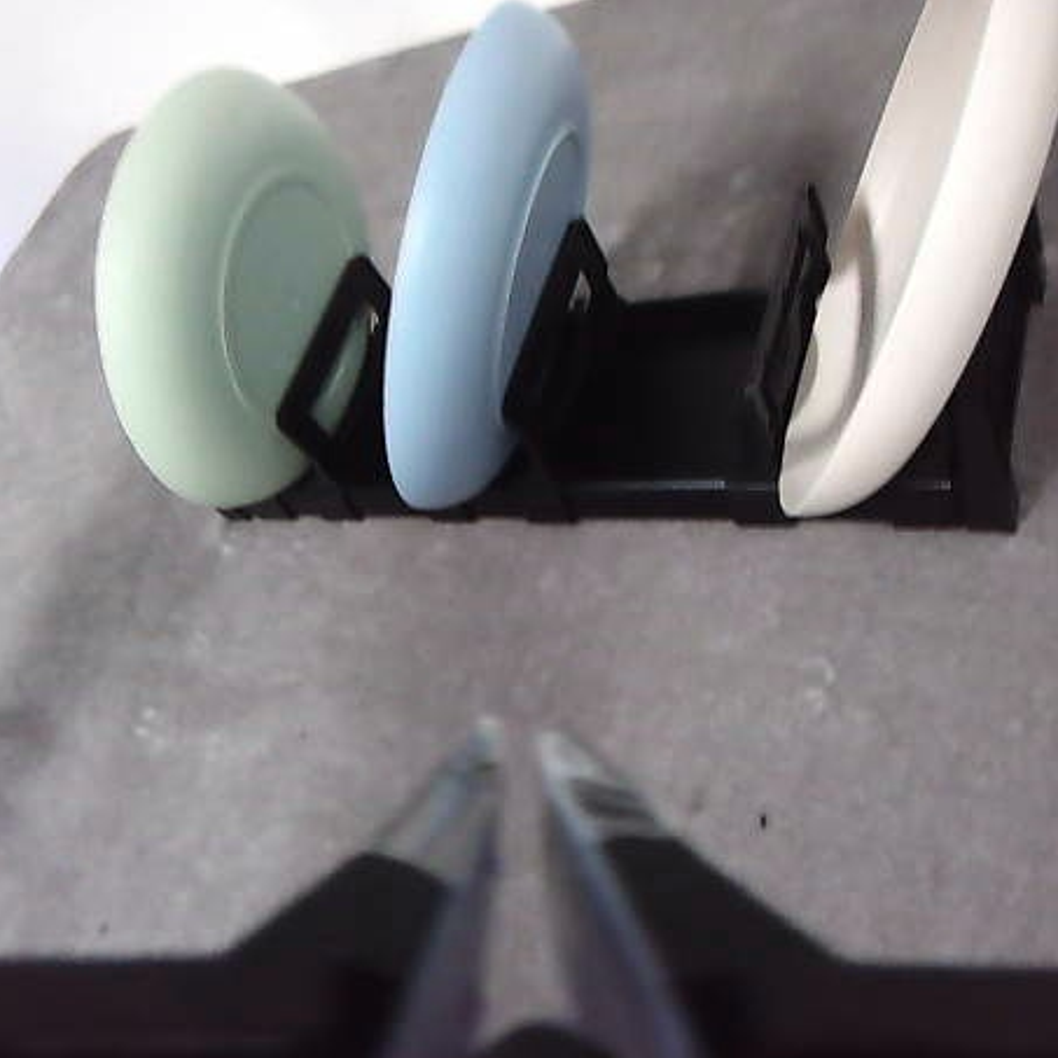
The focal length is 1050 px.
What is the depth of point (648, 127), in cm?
58.8
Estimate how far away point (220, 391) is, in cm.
44.7
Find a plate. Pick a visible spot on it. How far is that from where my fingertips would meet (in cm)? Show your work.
Where the fingertips would meet: pixel (522, 756), depth ≈ 13.4 cm
Plate: pixel (232, 227), depth ≈ 43.8 cm
Forward = object depth - fingertip depth = 43.8 - 13.4 = 30.4 cm
Right of the fingertips ≈ -12.1 cm
Down from the fingertips ≈ -16.1 cm
Straight-line distance = √(forward² + right² + down²) = √(30.4² + (-12.1)² + (-16.1)²) = 36.5 cm
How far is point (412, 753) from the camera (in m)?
0.44
